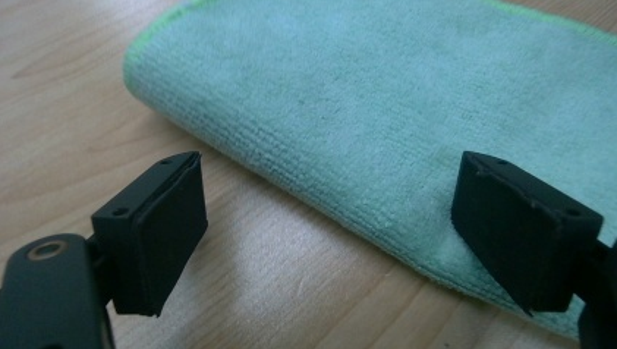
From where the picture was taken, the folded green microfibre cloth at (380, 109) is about ten centimetres away.
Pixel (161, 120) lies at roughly twelve centimetres from the camera.
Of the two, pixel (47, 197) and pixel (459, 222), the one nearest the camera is pixel (459, 222).
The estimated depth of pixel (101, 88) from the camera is thirteen centimetres.
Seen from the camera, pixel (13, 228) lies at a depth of eleven centimetres.
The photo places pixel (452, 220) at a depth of nine centimetres.
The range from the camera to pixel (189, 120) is ten centimetres.
